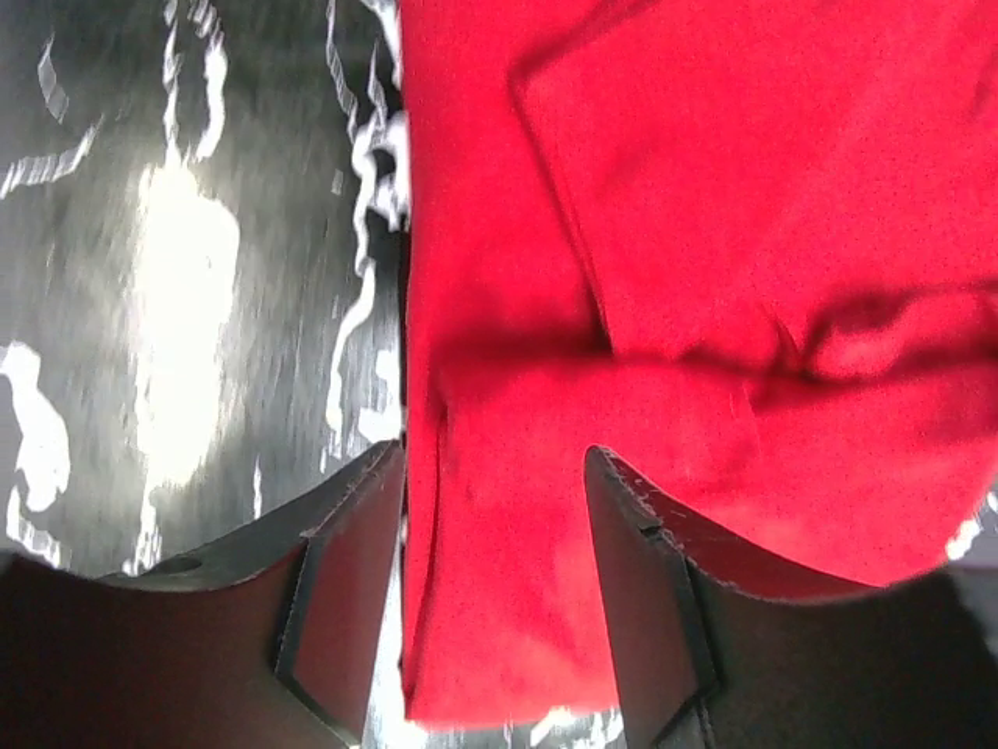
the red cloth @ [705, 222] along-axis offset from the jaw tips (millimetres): 76
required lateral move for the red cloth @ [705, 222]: right
